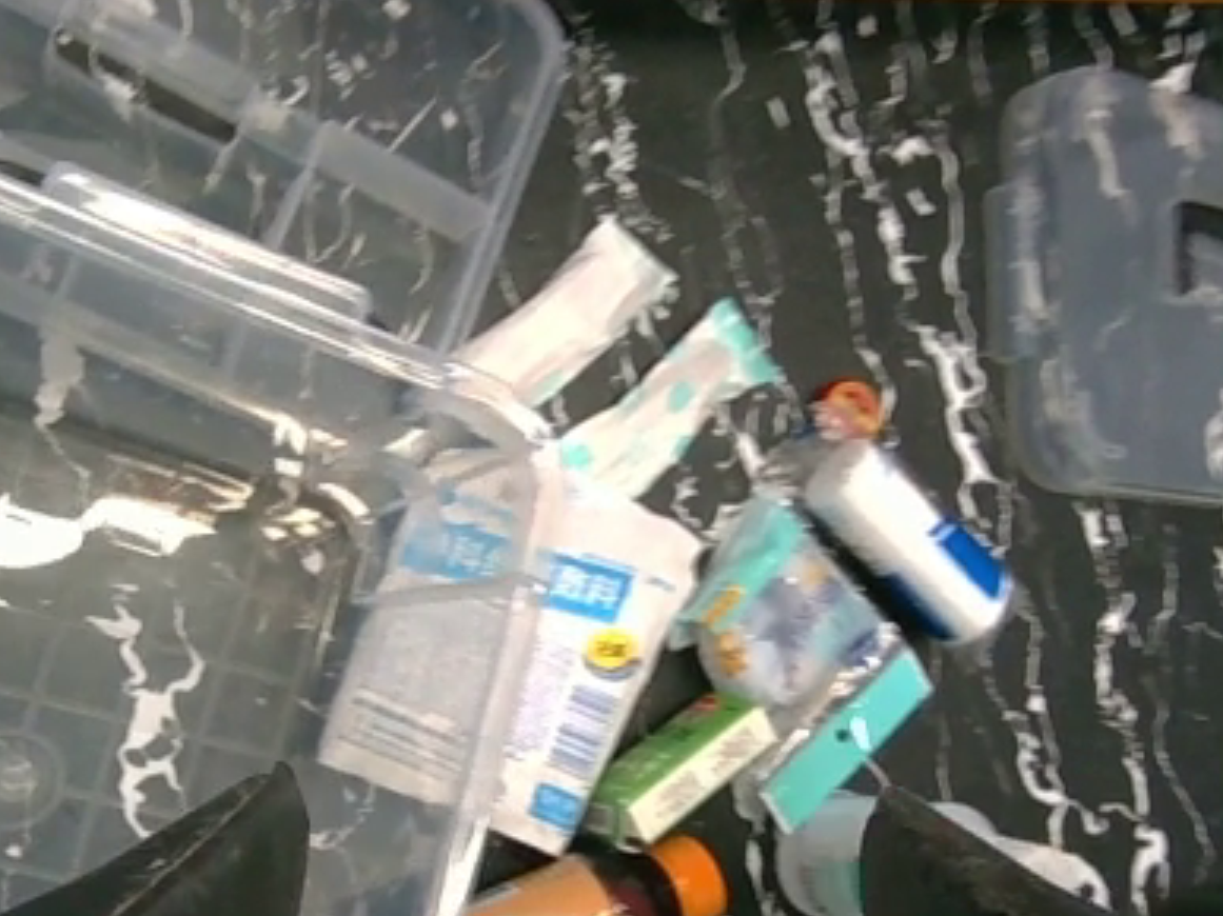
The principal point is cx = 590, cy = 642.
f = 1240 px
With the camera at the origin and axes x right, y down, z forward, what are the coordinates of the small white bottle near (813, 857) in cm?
7.7, 7.4, 42.8

